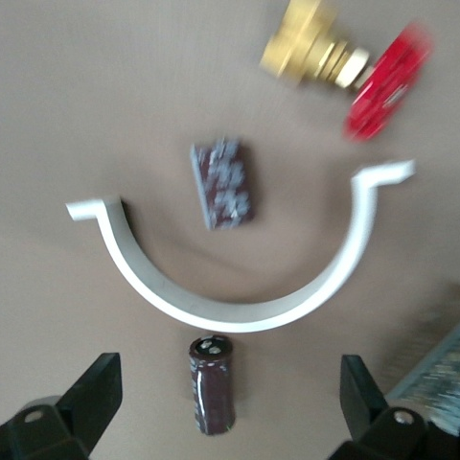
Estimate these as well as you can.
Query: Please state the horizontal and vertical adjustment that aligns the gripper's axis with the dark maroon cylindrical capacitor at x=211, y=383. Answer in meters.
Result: Left: 0.018m; down: 0.044m
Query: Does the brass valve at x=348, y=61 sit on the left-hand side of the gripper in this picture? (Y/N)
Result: N
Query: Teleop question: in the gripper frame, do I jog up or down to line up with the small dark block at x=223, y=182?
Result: Up
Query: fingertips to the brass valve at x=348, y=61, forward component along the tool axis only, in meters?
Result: Approximately 0.022m
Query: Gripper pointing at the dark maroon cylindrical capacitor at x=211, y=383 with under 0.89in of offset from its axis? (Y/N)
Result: N
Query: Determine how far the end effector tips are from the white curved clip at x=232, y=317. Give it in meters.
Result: Approximately 0.072m
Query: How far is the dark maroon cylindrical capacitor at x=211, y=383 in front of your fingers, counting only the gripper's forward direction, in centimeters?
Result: Approximately 7.7cm
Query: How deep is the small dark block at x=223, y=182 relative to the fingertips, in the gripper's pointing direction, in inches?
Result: Approximately 1.8in
